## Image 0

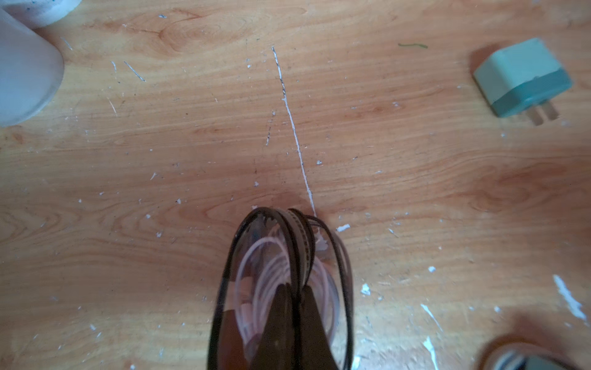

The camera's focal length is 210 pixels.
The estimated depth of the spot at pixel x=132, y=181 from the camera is 176 millimeters.
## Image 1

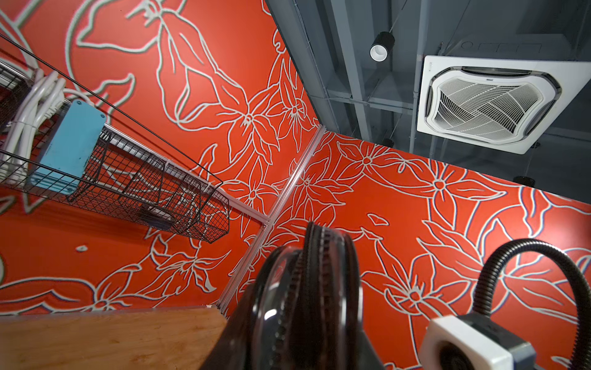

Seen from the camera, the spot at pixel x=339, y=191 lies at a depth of 950 millimeters.
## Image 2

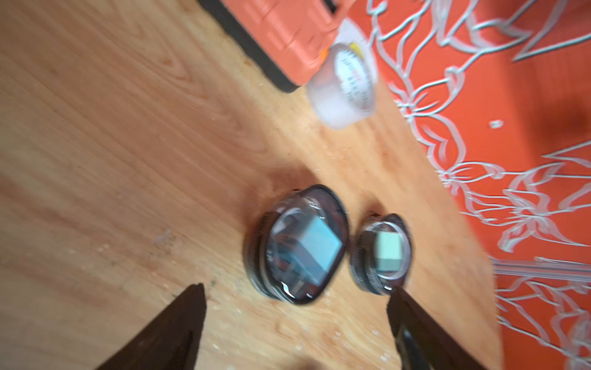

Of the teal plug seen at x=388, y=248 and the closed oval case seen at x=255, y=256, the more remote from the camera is the teal plug.
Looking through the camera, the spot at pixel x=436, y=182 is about 522 millimeters away.
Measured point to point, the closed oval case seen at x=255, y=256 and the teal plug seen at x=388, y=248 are 182 millimeters apart.
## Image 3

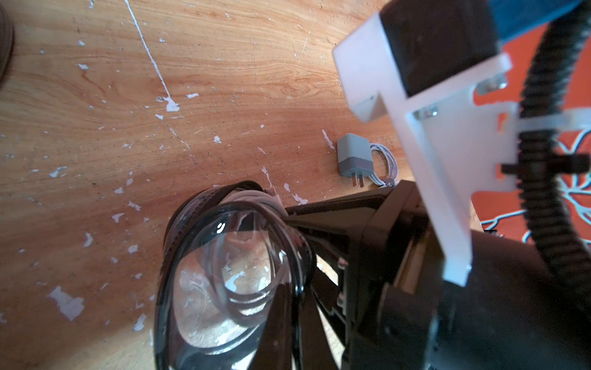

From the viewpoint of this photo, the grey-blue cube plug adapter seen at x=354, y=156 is 254 millimeters away.
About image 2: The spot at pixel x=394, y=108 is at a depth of 454 millimeters.
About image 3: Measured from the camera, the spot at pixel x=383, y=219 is 92 millimeters away.
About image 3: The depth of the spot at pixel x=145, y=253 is 143 millimeters.
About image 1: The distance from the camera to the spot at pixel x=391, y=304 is 705 millimeters.
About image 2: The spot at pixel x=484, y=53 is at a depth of 352 millimeters.
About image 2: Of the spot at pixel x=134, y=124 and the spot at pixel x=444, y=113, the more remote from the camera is the spot at pixel x=444, y=113.
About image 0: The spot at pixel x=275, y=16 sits 209 millimeters from the camera.
